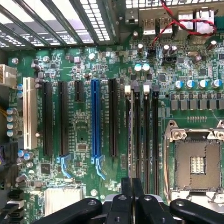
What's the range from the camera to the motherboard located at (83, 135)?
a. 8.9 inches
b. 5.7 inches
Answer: a.
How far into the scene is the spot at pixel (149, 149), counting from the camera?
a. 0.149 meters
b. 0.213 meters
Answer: b.
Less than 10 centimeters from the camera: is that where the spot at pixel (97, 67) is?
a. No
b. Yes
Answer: a.
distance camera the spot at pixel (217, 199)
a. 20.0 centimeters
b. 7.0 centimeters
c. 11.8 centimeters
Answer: a.
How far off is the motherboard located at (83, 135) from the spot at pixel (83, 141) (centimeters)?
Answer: 0.8 centimeters
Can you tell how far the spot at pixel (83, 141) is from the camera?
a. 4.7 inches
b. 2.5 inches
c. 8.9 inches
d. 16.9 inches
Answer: c.
